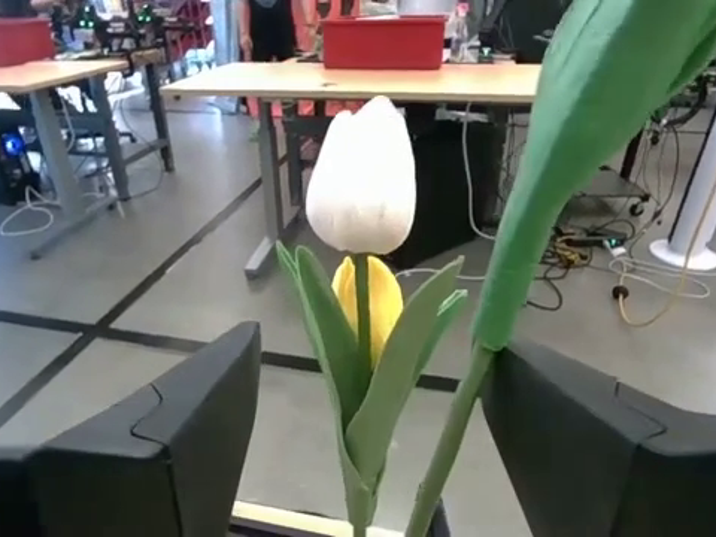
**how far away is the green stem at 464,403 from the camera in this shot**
approximately 10.9cm

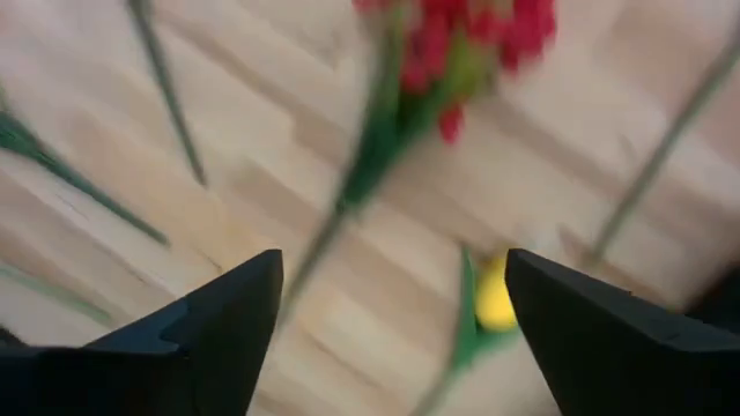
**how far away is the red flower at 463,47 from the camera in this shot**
approximately 19.4cm

